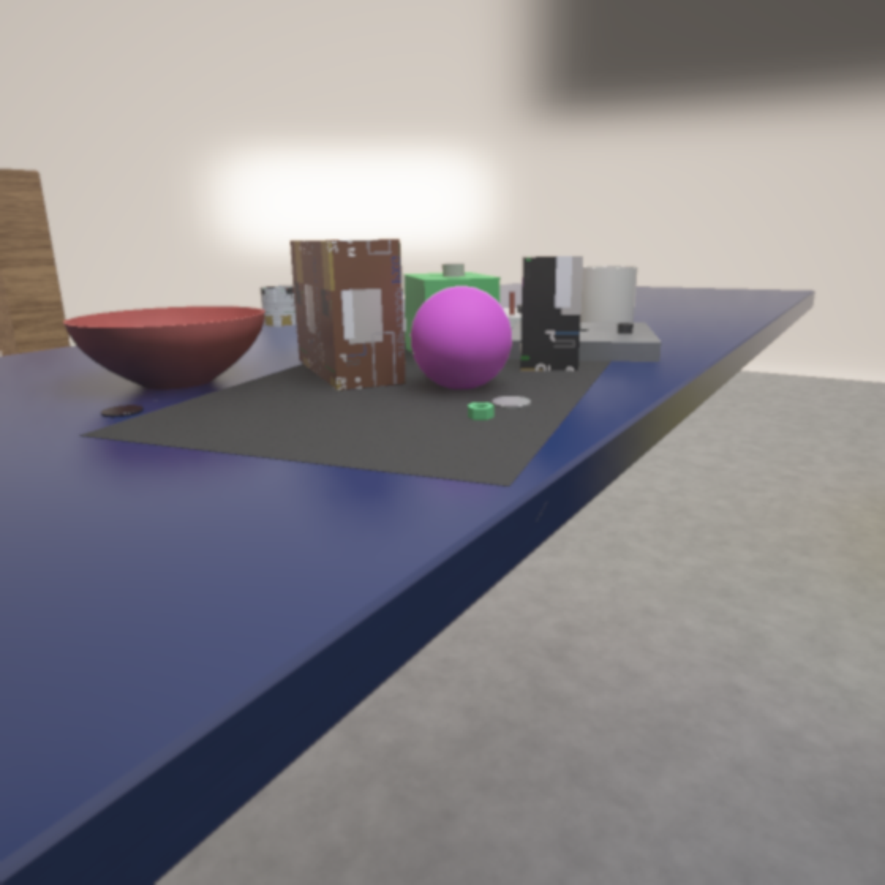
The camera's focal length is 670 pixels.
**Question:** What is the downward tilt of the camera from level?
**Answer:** 17°

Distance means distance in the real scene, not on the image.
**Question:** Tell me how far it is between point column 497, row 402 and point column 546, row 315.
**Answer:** 12.0 cm

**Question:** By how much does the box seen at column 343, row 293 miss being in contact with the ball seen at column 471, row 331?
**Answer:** 0.9 cm

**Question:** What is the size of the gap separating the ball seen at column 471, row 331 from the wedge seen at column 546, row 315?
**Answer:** 4.1 cm

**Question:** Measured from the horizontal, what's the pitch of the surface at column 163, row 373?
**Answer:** 40°

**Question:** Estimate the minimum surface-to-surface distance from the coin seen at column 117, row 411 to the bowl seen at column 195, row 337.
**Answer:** 3.0 cm

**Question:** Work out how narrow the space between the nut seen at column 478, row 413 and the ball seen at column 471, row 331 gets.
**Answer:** 4.0 cm

